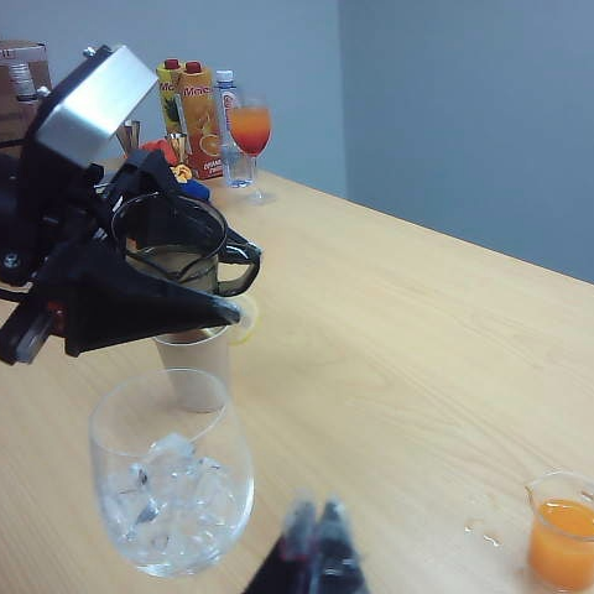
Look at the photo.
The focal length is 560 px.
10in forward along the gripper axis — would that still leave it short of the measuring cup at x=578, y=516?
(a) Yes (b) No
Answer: (b)
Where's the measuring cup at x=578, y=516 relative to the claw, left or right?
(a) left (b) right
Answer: (b)
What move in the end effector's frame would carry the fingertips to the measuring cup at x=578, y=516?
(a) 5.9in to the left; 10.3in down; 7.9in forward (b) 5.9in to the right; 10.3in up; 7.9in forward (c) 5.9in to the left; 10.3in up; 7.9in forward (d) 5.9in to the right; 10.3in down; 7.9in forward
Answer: (d)
